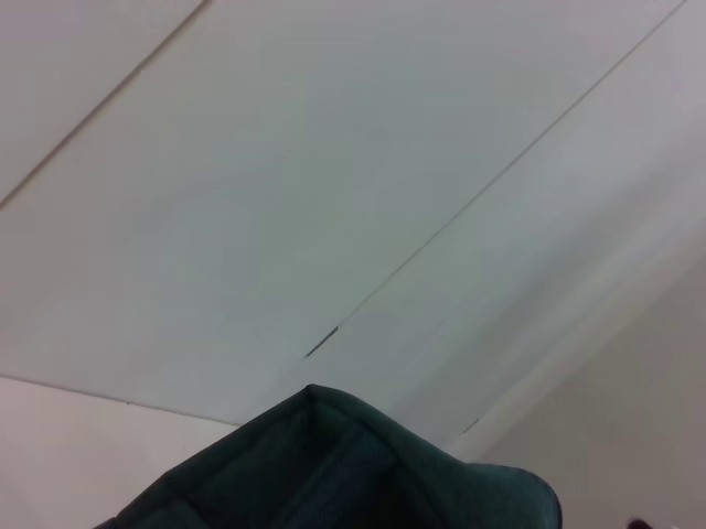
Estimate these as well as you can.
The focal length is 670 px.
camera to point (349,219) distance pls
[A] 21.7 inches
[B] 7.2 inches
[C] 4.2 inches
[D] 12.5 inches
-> A
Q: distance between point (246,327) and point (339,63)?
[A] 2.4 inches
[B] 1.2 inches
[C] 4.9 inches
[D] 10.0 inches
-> D
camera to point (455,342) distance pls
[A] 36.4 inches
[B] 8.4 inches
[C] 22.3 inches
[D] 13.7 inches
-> A
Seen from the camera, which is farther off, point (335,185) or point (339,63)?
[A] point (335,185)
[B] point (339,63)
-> A
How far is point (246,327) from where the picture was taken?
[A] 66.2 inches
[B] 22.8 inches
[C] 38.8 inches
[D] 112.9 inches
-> B
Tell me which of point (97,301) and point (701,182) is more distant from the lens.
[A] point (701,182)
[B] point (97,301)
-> A
